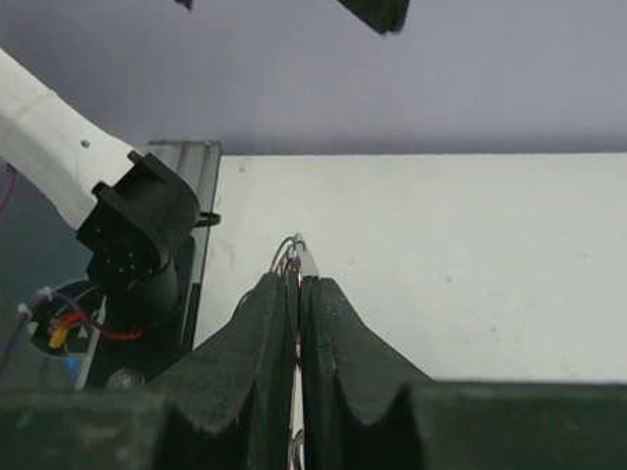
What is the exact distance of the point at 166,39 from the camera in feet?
2.236

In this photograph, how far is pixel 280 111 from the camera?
0.748 meters

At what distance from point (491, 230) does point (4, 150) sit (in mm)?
480

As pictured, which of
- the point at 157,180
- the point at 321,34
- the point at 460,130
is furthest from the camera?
the point at 460,130

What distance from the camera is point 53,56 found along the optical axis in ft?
2.266

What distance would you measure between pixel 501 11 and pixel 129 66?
1.415ft

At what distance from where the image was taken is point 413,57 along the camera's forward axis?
70.5 cm

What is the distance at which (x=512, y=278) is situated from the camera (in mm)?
603

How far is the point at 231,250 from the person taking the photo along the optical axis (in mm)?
628

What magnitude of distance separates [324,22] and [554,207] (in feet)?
1.103

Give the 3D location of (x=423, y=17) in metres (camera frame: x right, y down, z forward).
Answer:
(0.124, -0.246, 0.673)

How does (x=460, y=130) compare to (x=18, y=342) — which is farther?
(x=460, y=130)

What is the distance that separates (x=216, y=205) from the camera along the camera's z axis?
0.687 meters

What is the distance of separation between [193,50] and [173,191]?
0.277 meters

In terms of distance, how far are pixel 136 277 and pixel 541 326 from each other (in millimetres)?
361

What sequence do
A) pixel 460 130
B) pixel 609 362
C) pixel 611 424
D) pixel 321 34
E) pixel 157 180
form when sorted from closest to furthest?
pixel 611 424
pixel 157 180
pixel 609 362
pixel 321 34
pixel 460 130

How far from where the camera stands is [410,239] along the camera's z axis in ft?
2.117

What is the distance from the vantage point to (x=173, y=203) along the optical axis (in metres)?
0.473

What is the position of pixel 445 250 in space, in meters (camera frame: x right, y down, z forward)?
(0.138, 0.016, 0.633)

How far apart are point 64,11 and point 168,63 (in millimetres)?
124

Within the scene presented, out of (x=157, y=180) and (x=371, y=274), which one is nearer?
(x=157, y=180)

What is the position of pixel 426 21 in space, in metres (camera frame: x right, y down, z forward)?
(0.127, -0.242, 0.677)
